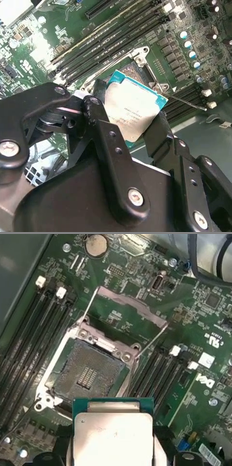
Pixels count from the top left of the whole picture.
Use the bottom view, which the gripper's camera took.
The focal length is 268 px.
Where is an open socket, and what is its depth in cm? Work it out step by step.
Position in the image: (88, 371)
Endpoints: (61, 339), (128, 381)
Span in pixels = sqrt((128 - 61)^2 + (381 - 339)^2) = 79 px
Real span ≈ 7.6 cm
Distance from the camera = focal length * real span / span in pixels = 268 * 7.6 / 79 = 25.8 cm
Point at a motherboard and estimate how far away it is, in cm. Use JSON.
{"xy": [220, 323], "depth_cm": 26.0}
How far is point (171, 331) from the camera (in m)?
0.259
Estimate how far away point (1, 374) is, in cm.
25.8
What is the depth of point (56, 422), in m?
0.261
